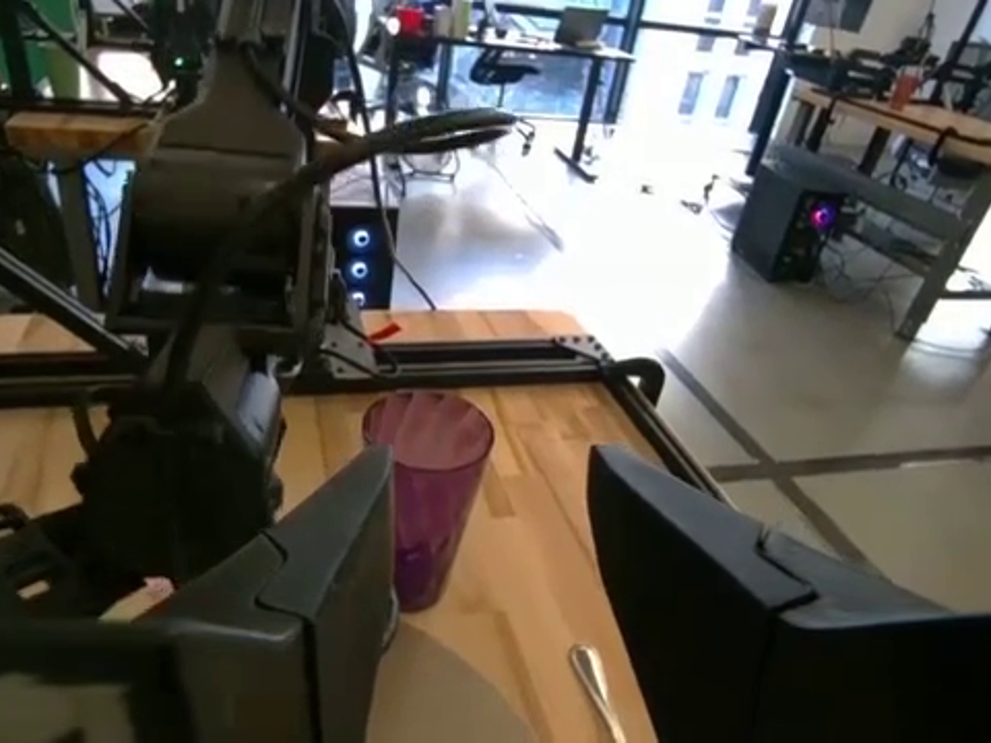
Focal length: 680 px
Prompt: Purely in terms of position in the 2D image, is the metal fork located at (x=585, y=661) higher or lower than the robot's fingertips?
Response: In the 2D image, the metal fork located at (x=585, y=661) appears lower than the robot's fingertips.

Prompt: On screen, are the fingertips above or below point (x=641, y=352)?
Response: In the picture, the fingertips are below point (x=641, y=352).

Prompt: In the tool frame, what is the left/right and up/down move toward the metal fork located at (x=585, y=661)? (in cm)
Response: Move the gripper 9.6 cm right and 32.2 cm down.

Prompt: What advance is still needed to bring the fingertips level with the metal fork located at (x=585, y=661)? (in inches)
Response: That'd be 11.4 in.

